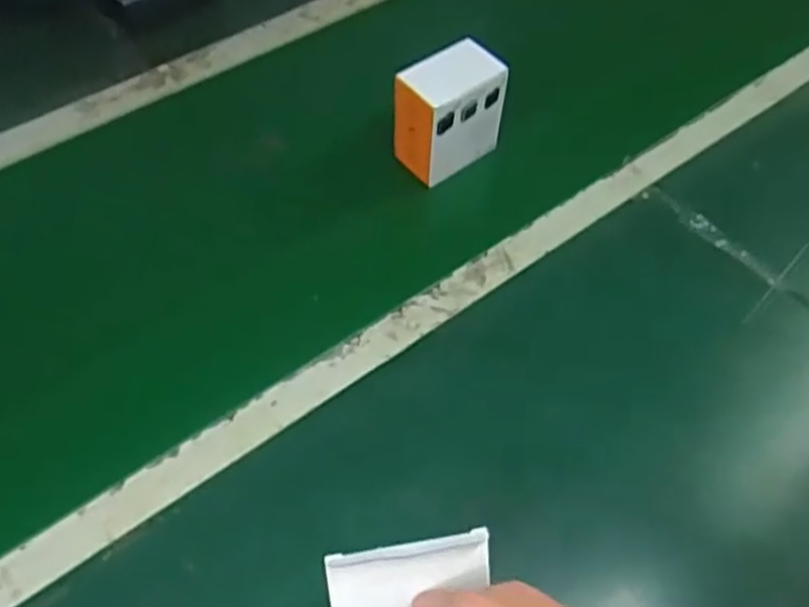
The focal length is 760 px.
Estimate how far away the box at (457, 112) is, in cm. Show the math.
Edges: (452, 44), (452, 175)
True size ≈ 13.6 cm
Apparent size = 175 - 44 = 131 px
Depth = focal length * true size / apparent size = 760 * 13.6 / 131 = 78.9 cm
